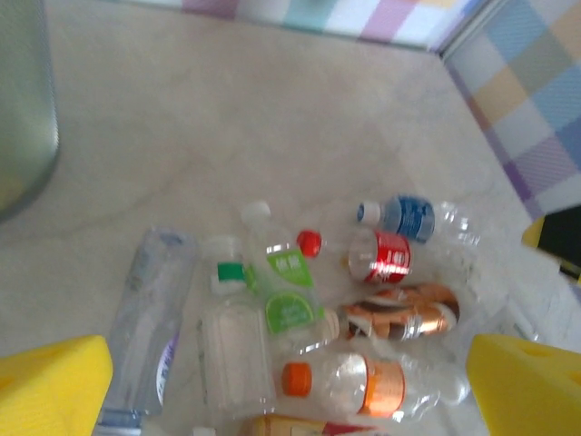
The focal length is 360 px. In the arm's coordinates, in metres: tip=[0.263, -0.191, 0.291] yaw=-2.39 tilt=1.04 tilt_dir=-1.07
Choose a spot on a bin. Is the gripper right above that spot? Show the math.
Bin: at (23, 100)
Going straight down, the gripper lands at: (165, 406)
Error right in the image ~ -0.142 m
Error up in the image ~ 0.183 m
Image right, in the arm's axes = (cos(yaw), sin(yaw)) = (cos(-2.39), sin(-2.39)) = (-0.731, -0.683)
Image up, in the arm's axes = (-sin(yaw), cos(yaw)) = (0.683, -0.731)
Move = error right * image right + error up * image up = -0.142 * (-0.731, -0.683) + 0.183 * (0.683, -0.731) = (0.229, -0.037) m
Goal = tip + move = (0.263, -0.191) + (0.229, -0.037) = (0.492, -0.228) m
Length of the move = sqrt(0.229**2 + (-0.037)**2) = 0.232 m
Lined up (within 0.02 m)? 0.232 >= 0.02, so no
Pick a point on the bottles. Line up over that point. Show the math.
Bottles: at (363, 319)
Going straight down, the gripper lands at: (165, 406)
Error right in the image ~ 0.185 m
Error up in the image ~ 0.083 m
Image right, in the arm's axes = (cos(yaw), sin(yaw)) = (cos(-2.39), sin(-2.39)) = (-0.731, -0.683)
Image up, in the arm's axes = (-sin(yaw), cos(yaw)) = (0.683, -0.731)
Move = error right * image right + error up * image up = 0.185 * (-0.731, -0.683) + 0.083 * (0.683, -0.731) = (-0.079, -0.187) m
Goal = tip + move = (0.263, -0.191) + (-0.079, -0.187) = (0.184, -0.378) m
Length of the move = sqrt((-0.079)**2 + (-0.187)**2) = 0.203 m
Lined up to begin with (within 0.02 m)? 0.203 >= 0.02, so no
